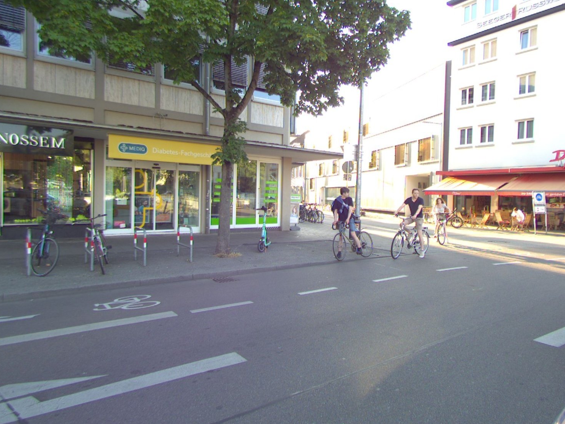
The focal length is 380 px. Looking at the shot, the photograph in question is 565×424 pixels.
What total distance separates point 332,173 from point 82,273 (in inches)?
1862

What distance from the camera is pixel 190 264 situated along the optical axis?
8332mm

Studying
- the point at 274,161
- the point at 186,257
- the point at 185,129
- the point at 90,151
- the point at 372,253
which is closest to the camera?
the point at 186,257

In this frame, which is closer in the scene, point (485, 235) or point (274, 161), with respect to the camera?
point (274, 161)

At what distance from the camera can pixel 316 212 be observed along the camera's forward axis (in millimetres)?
22356

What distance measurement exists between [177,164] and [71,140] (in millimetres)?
3832

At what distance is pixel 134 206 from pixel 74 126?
11.1ft

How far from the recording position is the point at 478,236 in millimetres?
16274

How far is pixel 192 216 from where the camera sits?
1465 centimetres

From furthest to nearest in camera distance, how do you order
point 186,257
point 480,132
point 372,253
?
point 480,132 → point 372,253 → point 186,257

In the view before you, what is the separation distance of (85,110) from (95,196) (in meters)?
2.57

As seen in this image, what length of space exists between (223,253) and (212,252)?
23.6 inches

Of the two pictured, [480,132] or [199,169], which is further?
[480,132]

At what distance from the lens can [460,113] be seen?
2773 cm

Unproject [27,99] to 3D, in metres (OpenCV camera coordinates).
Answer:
(-7.29, -3.09, 10.84)

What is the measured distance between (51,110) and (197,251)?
240 inches

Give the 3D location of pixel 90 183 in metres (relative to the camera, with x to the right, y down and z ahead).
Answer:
(-5.88, -0.83, 11.64)

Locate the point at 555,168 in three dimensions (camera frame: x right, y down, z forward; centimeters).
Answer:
(1580, -244, 2190)

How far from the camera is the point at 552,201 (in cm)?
2274

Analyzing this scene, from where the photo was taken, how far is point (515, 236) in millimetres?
16350

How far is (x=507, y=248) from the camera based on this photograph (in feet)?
38.8

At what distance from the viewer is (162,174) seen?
18.6 metres

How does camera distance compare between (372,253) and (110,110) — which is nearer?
(372,253)
